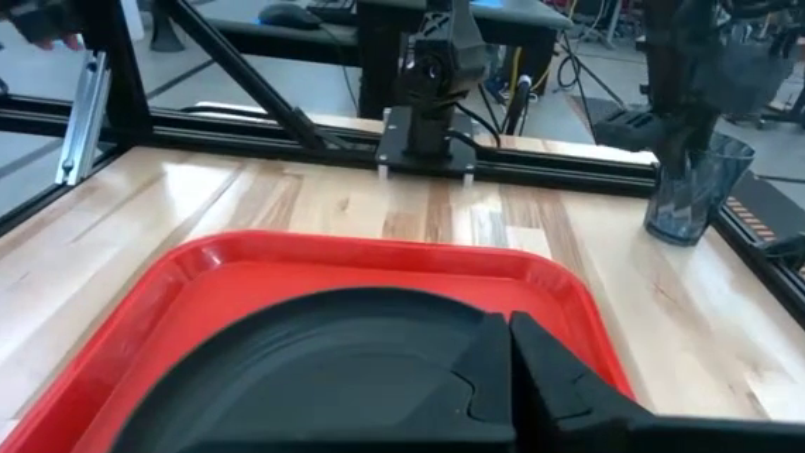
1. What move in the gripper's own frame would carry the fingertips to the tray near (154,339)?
left: 8.7 inches, down: 4.3 inches and forward: 7.2 inches
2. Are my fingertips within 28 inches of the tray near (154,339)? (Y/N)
Y
